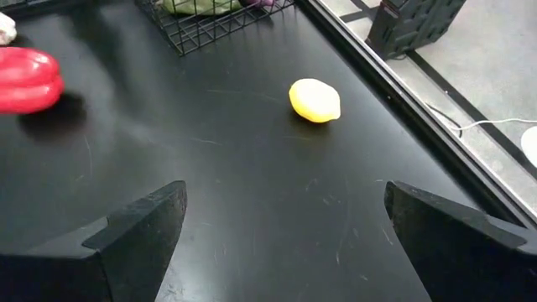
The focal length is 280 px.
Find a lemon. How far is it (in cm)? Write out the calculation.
Pixel: (314, 96)
Edge pixels: (290, 101), (339, 101)
Size in pixels = 339 - 290 = 49 px
Physical size: about 6.1 cm
Depth = focal length * physical size / size in pixels = 280 * 6.1 / 49 = 34.9 cm
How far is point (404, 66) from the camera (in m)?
1.596
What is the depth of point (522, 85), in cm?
154.2
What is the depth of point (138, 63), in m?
0.413
